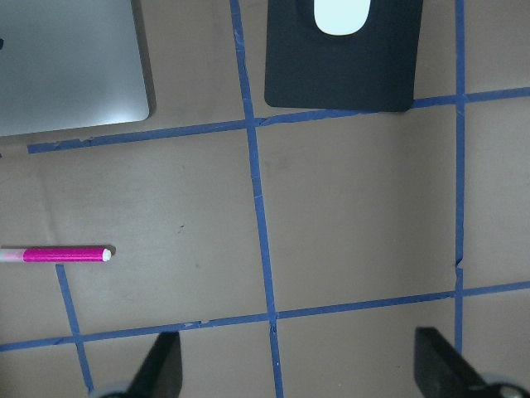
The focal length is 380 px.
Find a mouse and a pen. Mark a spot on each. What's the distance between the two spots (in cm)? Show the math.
Mouse: pixel (342, 14), depth ≈ 40.0 cm
Pen: pixel (57, 254), depth ≈ 44.5 cm
Difference in the image plane ≈ 41.4 cm
Depth difference = 44.5 - 40.0 = 4.5 cm
Straight-line distance = √(difference in the image plane² + depth difference²) = √(41.4² + 4.5²) = 41.6 cm
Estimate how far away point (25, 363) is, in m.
0.485
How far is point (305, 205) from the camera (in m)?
0.454
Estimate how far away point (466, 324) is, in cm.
49.8
